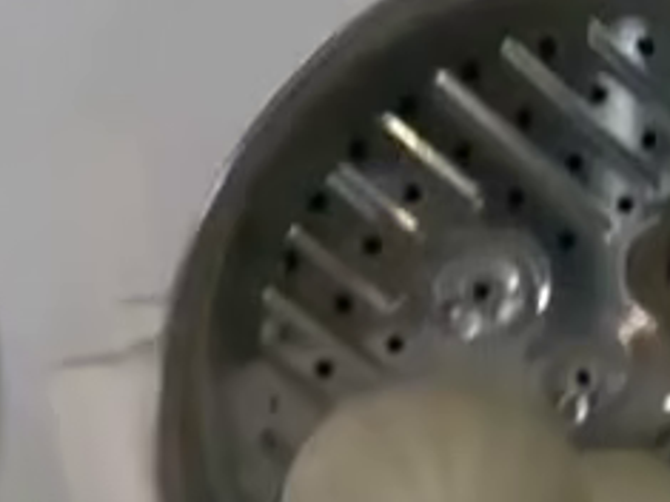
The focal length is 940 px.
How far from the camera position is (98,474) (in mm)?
289

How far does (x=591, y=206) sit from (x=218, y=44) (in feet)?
0.72

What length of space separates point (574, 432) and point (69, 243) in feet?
0.89

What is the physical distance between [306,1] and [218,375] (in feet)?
0.72

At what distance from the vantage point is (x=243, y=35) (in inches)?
18.63

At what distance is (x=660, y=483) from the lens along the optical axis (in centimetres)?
32.8

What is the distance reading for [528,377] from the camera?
345 millimetres

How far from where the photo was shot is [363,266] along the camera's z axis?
34.1 cm

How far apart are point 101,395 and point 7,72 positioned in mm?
244

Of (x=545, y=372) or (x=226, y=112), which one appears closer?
(x=545, y=372)

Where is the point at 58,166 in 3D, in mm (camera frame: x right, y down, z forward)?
(-137, -41, 478)

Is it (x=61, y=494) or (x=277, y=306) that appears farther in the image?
(x=61, y=494)

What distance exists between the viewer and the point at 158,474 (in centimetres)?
28.4

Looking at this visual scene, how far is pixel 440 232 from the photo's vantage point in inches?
13.35

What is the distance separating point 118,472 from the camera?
0.940ft

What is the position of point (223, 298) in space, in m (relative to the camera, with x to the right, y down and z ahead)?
(-0.039, 0.017, 0.334)

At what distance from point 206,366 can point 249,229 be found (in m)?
0.05

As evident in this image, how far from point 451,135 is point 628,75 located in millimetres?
67

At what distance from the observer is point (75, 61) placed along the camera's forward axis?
0.47 meters

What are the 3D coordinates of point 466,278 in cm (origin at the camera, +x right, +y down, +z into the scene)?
(4.8, 1.0, 34.1)
